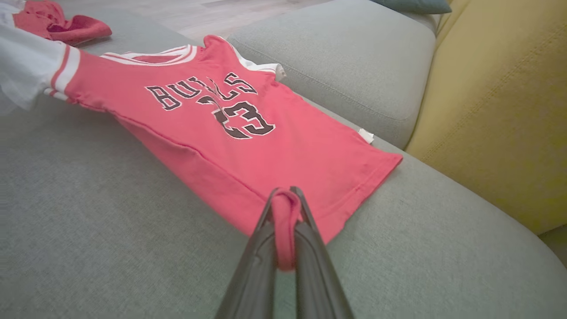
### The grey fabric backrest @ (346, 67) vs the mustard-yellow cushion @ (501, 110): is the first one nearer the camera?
No.

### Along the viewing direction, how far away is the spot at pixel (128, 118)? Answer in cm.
20.1

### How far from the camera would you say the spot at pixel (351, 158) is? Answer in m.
0.285

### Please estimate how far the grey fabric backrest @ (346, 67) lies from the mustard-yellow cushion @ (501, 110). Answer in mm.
332

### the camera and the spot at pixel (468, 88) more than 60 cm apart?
No.

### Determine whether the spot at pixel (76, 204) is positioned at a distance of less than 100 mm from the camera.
No.

